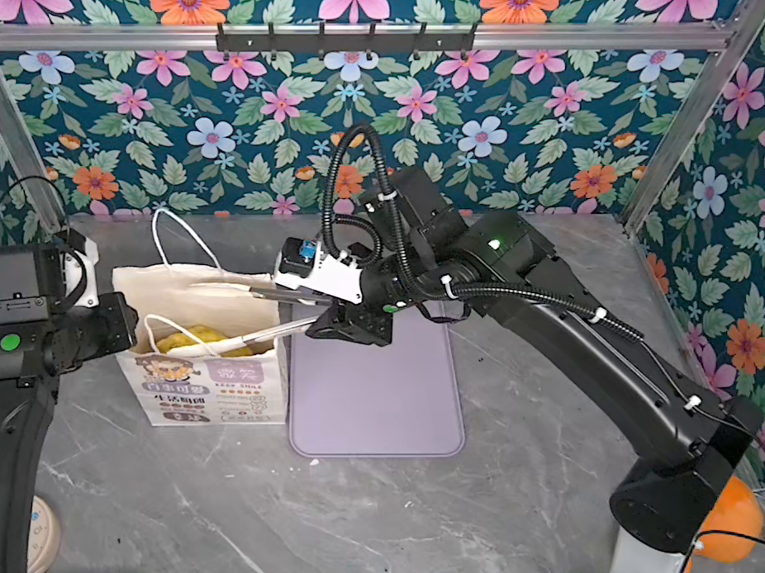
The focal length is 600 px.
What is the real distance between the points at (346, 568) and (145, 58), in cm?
83.9
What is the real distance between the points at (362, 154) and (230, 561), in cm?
73.3
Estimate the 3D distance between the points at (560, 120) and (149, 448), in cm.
90.0
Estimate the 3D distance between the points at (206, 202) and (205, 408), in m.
0.503
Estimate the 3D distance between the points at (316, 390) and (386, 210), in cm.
49.2
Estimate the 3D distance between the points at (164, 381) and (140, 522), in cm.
21.6
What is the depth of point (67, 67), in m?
1.009
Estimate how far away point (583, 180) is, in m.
1.200
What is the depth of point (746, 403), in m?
0.466
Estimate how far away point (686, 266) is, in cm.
110.9
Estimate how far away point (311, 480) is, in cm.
90.3
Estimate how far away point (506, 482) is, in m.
0.892
